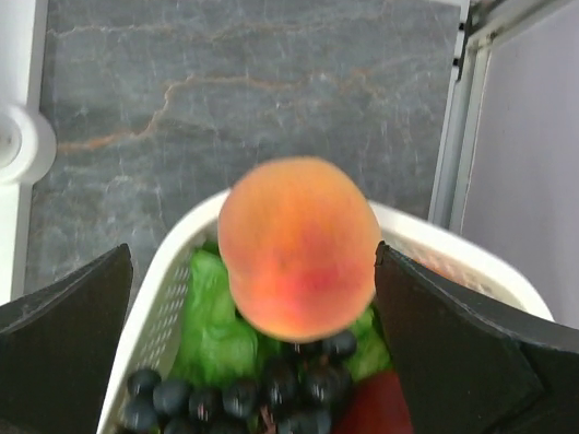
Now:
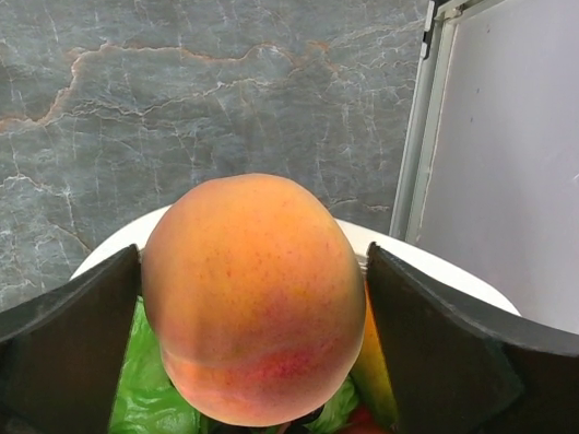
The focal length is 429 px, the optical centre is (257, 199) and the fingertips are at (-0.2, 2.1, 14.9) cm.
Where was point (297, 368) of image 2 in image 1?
[327, 285]
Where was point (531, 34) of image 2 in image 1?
[550, 55]
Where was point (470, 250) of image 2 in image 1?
[501, 248]
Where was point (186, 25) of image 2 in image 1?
[252, 60]
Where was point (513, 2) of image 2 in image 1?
[538, 29]
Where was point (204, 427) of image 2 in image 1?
[261, 356]
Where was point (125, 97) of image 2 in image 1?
[204, 116]
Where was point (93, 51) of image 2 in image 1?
[181, 82]
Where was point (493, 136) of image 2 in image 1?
[521, 145]
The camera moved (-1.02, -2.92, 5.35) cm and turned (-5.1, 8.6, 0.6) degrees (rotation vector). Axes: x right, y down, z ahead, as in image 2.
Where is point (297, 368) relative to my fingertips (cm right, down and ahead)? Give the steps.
Same point in image 1: (327, 285)
Lens distortion: small
With the camera's turn undone = (327, 285) rotated by (5.1, -8.6, -0.6) degrees = (262, 245)
Parallax in y = 245 − 368 = -123 px
Pixels from centre = 245 − 199 = 46 px
Depth = (focal length × move down − pixels from centre × move ahead) / parallax = (429 × (-2.92) − 46 × 5.35) / (-123) = (-1252.68 − 246.1) / (-123) = -1498.78 / (-123) = 12.2 cm
Right of the camera = (x − centre x) × depth / focal length = (297 − 257) × 12.2 / 429 = 1.1 cm
Down from the camera = (y − centre y) × depth / focal length = (368 − 199) × 12.2 / 429 = 4.8 cm
Offset = (right, down, depth) − fingertips = (1.1, 4.8, 12.2) − (-0.2, 2.1, 14.9) = (1.3, 2.7, -2.7) cm
Would the fingertips close on that exact spot? maybe
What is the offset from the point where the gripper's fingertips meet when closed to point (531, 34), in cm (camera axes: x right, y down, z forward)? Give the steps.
Same point in image 1: (550, 55)
Lens distortion: small
With the camera's turn undone = (550, 55) rotated by (5.1, -8.6, -0.6) degrees = (470, 23)
Parallax in x = 470 − 531 = -61 px
Pixels from centre = 470 − 257 = 213 px
Depth = (focal length × move right − pixels from centre × move ahead) / parallax = (429 × (-1.02) − 213 × 5.35) / (-61) = (-437.58 − 1139.55) / (-61) = -1577.13 / (-61) = 25.9 cm
Right of the camera ≈ 16.8 cm
Down from the camera ≈ -10.1 cm
Offset = (right, down, depth) − fingertips = (16.8, -10.1, 25.9) − (-0.2, 2.1, 14.9) = (17.0, -12.2, 11.0) cm
Would the fingertips close on that exact spot? no
